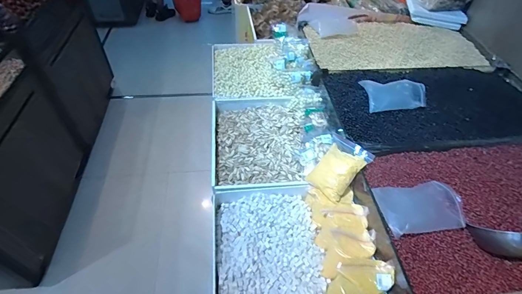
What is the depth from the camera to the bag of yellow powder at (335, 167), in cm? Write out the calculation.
Opposite edges: (356, 143), (323, 193)
Physical span across the line of sight ≈ 17.5 cm
Span in pixels = √((356 - 323)² + (193 - 143)²) = 60 px
Focal length ≈ 300 px
Depth = focal length · physical span / span in pixels = 300 · 17.5 / 60 = 87.5 cm
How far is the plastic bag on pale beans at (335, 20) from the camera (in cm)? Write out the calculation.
Opposite edges: (297, 19), (358, 29)
Physical span across the line of sight ≈ 28.0 cm
Span in pixels = √((358 - 297)² + (29 - 19)²) = 62 px
Depth = focal length · physical span / span in pixels = 300 · 28.0 / 62 = 135.5 cm
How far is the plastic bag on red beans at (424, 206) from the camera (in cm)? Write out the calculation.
Opposite edges: (381, 212), (460, 199)
Physical span across the line of sight ≈ 20.1 cm
Span in pixels = √((460 - 381)² + (212 - 199)²) = 80 px
Depth = focal length · physical span / span in pixels = 300 · 20.1 / 80 = 75.4 cm
